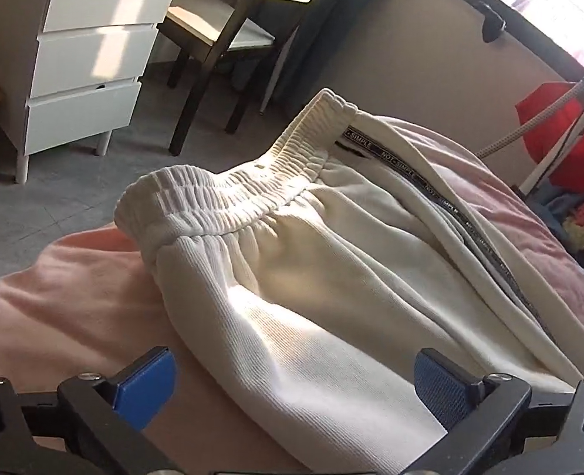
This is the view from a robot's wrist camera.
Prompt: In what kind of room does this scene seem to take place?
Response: A bedroom

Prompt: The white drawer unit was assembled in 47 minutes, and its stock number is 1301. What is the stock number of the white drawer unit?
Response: 1301

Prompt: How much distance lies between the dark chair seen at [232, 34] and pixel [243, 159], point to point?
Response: Around 521 mm, point to point.

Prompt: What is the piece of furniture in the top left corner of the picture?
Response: It is a white set of drawers on short legs.

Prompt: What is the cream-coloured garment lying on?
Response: The garment is lying on a pink cover.

